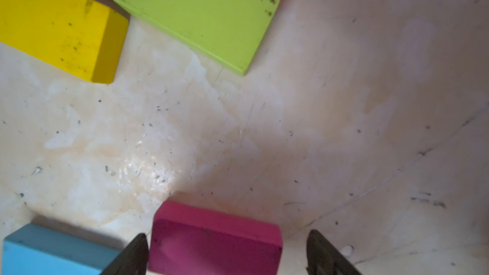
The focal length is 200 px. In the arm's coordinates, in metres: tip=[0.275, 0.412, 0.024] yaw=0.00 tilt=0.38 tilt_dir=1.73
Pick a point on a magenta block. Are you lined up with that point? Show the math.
Magenta block: pixel (216, 255)
Going straight down, the gripper lands at: (224, 247)
Gap right in the image: about -0.004 m
Gap up in the image: about -0.004 m
Image right, in the arm's axes = (cos(yaw), sin(yaw)) = (cos(0.00), sin(0.00)) = (1.000, 0.000)
Image up, in the arm's axes = (-sin(yaw), cos(yaw)) = (0.000, 1.000)
Move = gap right * image right + gap up * image up = -0.004 * (1.000, 0.000) + (-0.004) * (0.000, 1.000) = (-0.004, -0.004) m
Goal = tip + move = (0.275, 0.412) + (-0.004, -0.004) = (0.271, 0.408) m
Length of the move = sqrt((-0.004)^2 + (-0.004)^2) = 0.006 m
Lined up (within 0.02 m)? 0.006 < 0.02, so yes
